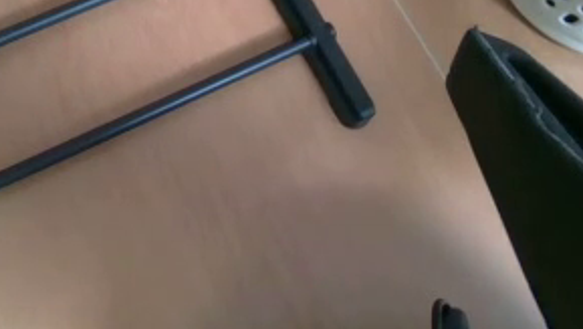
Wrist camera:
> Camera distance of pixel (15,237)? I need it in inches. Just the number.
28.6
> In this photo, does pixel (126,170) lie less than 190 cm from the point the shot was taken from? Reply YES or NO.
YES
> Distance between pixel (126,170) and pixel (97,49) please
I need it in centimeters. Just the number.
15.9
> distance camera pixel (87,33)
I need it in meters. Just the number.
0.796
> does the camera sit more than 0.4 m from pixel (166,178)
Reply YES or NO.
YES
